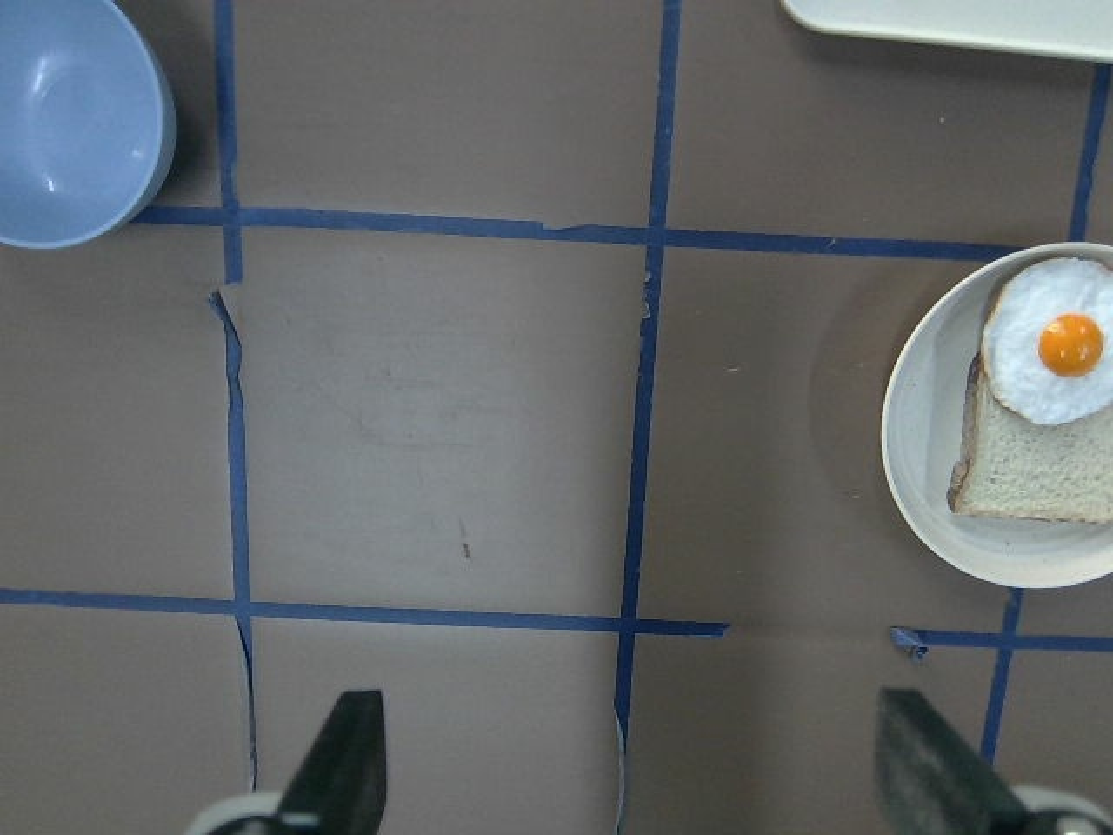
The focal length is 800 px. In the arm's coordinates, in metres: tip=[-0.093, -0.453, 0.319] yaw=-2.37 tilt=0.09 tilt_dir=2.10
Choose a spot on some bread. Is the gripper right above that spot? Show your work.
Bread: pixel (1018, 470)
Spot straight below the gripper: (594, 408)
Gap right in the image ≈ 0.245 m
Gap up in the image ≈ -0.035 m
Image right, in the arm's axes = (cos(yaw), sin(yaw)) = (cos(-2.37), sin(-2.37)) = (-0.717, -0.697)
Image up, in the arm's axes = (-sin(yaw), cos(yaw)) = (0.697, -0.717)
Move = gap right × image right + gap up × image up = 0.245 × (-0.717, -0.697) + (-0.035) × (0.697, -0.717) = (-0.200, -0.146) m
Goal = tip + move = (-0.093, -0.453) + (-0.200, -0.146) = (-0.293, -0.599) m
Distance to move = √((-0.200)² + (-0.146)²) = 0.248 m
Lined up (within 0.02 m)? 0.248 ≥ 0.02, so no
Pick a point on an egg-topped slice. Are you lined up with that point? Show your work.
Egg-topped slice: pixel (1049, 369)
Spot straight below the gripper: (594, 408)
Gap right in the image ≈ 0.251 m
Gap up in the image ≈ 0.025 m
Image right, in the arm's axes = (cos(yaw), sin(yaw)) = (cos(-2.37), sin(-2.37)) = (-0.717, -0.697)
Image up, in the arm's axes = (-sin(yaw), cos(yaw)) = (0.697, -0.717)
Move = gap right × image right + gap up × image up = 0.251 × (-0.717, -0.697) + 0.025 × (0.697, -0.717) = (-0.163, -0.193) m
Goal = tip + move = (-0.093, -0.453) + (-0.163, -0.193) = (-0.256, -0.646) m
Distance to move = √((-0.163)² + (-0.193)²) = 0.253 m
Lined up (within 0.02 m)? 0.253 ≥ 0.02, so no
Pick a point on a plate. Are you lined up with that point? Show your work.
Plate: pixel (1011, 552)
Spot straight below the gripper: (594, 408)
Gap right in the image ≈ 0.252 m
Gap up in the image ≈ -0.088 m
Image right, in the arm's axes = (cos(yaw), sin(yaw)) = (cos(-2.37), sin(-2.37)) = (-0.717, -0.697)
Image up, in the arm's axes = (-sin(yaw), cos(yaw)) = (0.697, -0.717)
Move = gap right × image right + gap up × image up = 0.252 × (-0.717, -0.697) + (-0.088) × (0.697, -0.717) = (-0.242, -0.113) m
Goal = tip + move = (-0.093, -0.453) + (-0.242, -0.113) = (-0.335, -0.566) m
Distance to move = √((-0.242)² + (-0.113)²) = 0.267 m
Lined up (within 0.02 m)? 0.267 ≥ 0.02, so no
